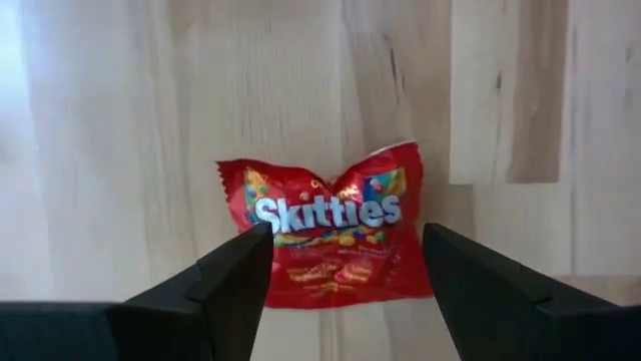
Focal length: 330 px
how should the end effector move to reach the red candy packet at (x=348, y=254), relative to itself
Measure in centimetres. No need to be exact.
Left: 0 cm / down: 1 cm / forward: 1 cm.
